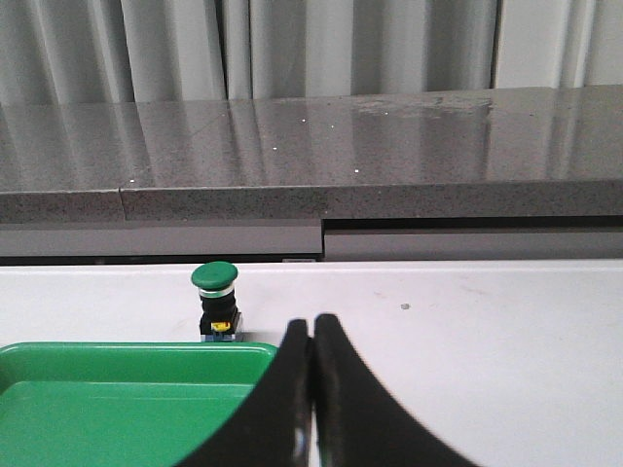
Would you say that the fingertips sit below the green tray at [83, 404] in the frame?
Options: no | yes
no
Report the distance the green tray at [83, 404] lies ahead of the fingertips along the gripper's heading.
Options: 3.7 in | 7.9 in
7.9 in
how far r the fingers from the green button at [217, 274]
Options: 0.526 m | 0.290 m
0.290 m
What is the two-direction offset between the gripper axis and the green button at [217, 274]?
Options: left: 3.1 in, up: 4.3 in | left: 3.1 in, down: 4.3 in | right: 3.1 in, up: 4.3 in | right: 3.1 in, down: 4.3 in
left: 3.1 in, down: 4.3 in
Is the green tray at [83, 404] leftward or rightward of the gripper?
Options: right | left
left
